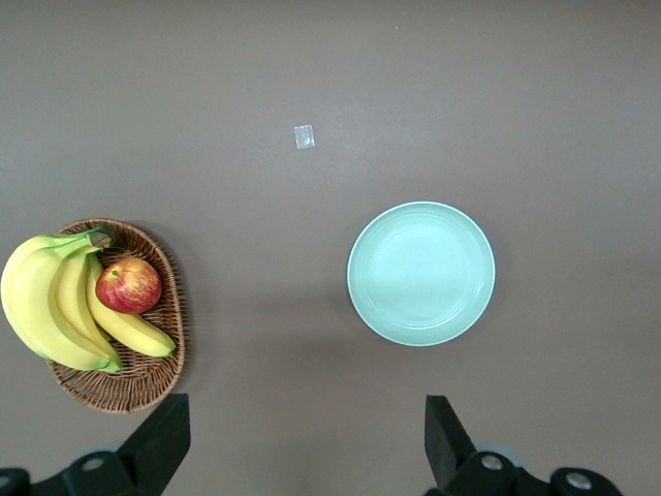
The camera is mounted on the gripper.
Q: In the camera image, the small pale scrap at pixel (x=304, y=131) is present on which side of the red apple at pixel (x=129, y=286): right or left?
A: right
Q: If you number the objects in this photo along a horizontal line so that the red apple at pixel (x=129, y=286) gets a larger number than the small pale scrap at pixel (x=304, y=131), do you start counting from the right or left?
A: right
